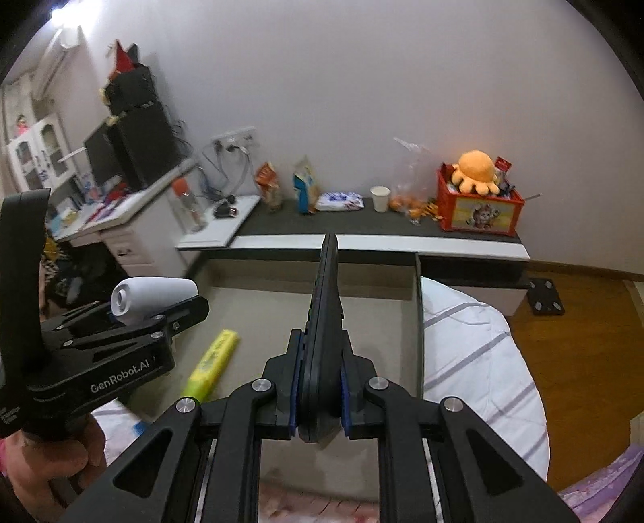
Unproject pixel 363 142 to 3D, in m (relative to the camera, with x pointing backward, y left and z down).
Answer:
(-0.889, -0.187, -0.539)

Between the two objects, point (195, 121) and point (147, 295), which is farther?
point (195, 121)

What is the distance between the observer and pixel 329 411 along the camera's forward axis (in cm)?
8.2

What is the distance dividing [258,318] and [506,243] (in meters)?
0.907

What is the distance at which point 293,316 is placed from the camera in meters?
0.285

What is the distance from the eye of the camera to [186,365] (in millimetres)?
255

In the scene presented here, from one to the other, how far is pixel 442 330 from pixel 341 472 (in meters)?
0.172

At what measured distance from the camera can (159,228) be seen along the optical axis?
91.3 centimetres

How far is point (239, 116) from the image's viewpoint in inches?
35.44

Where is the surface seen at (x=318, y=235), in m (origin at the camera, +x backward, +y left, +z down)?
(-0.921, -0.003, -0.149)

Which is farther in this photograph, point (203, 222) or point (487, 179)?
point (203, 222)

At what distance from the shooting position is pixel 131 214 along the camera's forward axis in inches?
29.51

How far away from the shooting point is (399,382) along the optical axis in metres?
0.208

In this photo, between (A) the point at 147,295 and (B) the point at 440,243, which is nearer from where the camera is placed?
(A) the point at 147,295

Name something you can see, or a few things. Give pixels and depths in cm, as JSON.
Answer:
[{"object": "white striped bed cover", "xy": [479, 362], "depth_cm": 20.0}, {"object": "black remote control", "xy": [326, 322], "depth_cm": 10.0}]

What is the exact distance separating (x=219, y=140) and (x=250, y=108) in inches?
8.94

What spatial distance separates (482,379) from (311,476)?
0.181m

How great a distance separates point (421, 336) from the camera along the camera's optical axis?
0.183 metres
